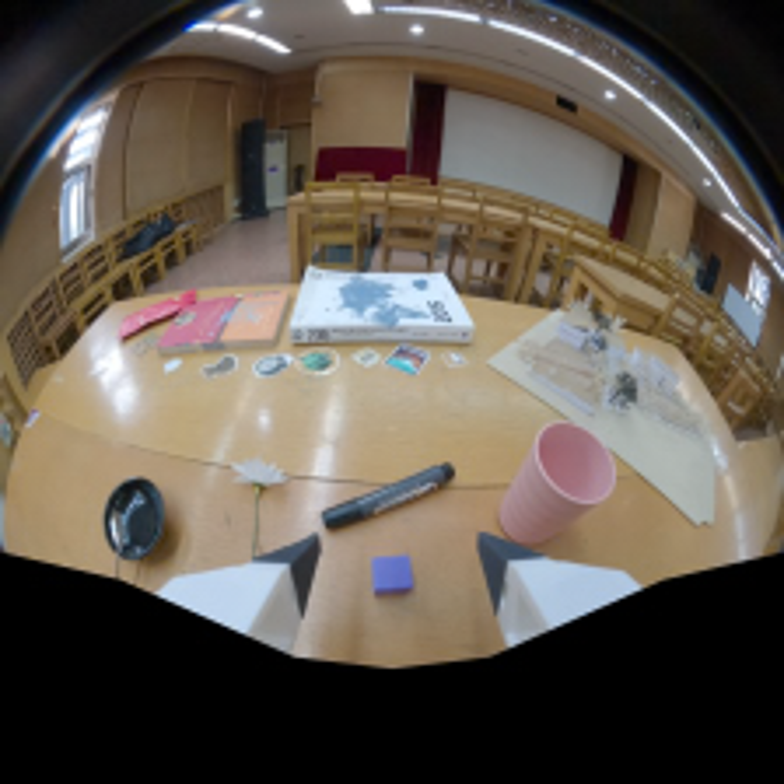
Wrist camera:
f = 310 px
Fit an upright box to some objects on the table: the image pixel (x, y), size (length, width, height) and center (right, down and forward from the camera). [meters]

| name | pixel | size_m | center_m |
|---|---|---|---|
| pink cup | [565, 474] | [0.085, 0.079, 0.103] | [0.142, 0.088, 0.240] |
| white flower | [264, 474] | [0.057, 0.022, 0.022] | [-0.131, 0.083, 0.274] |
| black marker pen | [435, 477] | [0.130, 0.020, 0.023] | [0.000, 0.099, 0.270] |

